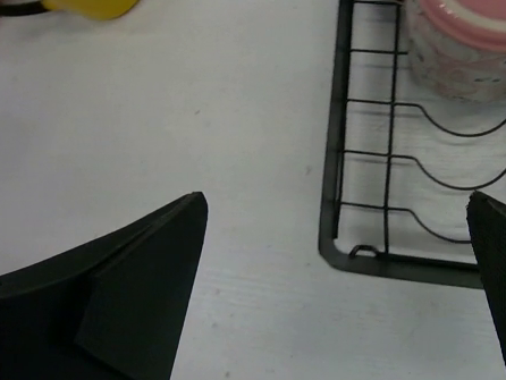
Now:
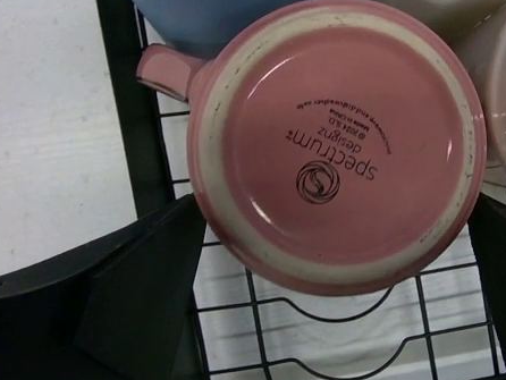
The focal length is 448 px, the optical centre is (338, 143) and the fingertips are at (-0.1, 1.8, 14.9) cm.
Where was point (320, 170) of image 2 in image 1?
out of view
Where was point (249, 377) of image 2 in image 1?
[363, 231]
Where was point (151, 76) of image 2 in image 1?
out of view
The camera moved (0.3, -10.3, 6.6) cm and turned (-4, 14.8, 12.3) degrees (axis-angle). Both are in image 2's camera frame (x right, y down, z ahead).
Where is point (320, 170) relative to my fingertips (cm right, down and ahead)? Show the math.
In image 1: out of view, so can't triangulate
Depth by eye ≈ 12.3 cm
Right of the camera = (x − centre x) × depth ÷ focal length = (320 − 338) × 12.3 ÷ 448 = -0.5 cm
Down from the camera = (y − centre y) × depth ÷ focal length = (170 − 143) × 12.3 ÷ 448 = 0.7 cm
From the fingertips = (right, down, depth) − fingertips = (-0.5, 0.7, 12.3) − (-0.1, 1.8, 14.9) = (-0.4, -1.1, -2.6) cm
Would the fingertips close on that exact spot? no
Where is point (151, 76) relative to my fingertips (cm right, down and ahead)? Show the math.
In image 1: out of view, so can't triangulate
Depth by eye ≈ 16.7 cm
Right of the camera = (x − centre x) × depth ÷ focal length = (151 − 338) × 16.7 ÷ 448 = -7.0 cm
Down from the camera = (y − centre y) × depth ÷ focal length = (76 − 143) × 16.7 ÷ 448 = -2.5 cm
From the fingertips = (right, down, depth) − fingertips = (-7.0, -2.5, 16.7) − (-0.1, 1.8, 14.9) = (-6.9, -4.3, 1.8) cm
Would the fingertips close on that exact spot? no
